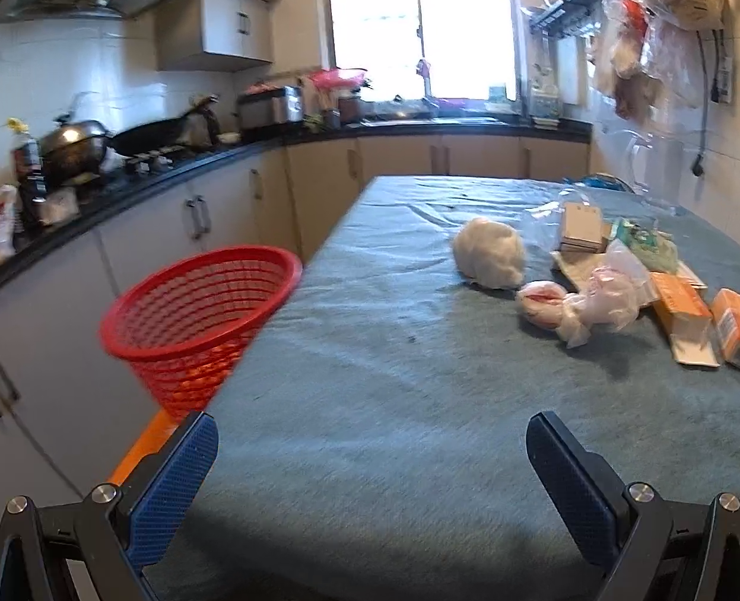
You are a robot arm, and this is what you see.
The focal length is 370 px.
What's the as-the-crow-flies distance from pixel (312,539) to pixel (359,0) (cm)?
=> 245.9 cm
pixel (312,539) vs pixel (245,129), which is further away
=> Pixel (245,129)
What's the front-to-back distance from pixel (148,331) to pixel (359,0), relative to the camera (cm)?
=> 130.6 cm
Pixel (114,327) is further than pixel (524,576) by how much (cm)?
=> 18.9 cm
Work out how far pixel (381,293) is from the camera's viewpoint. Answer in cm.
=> 29.6 cm
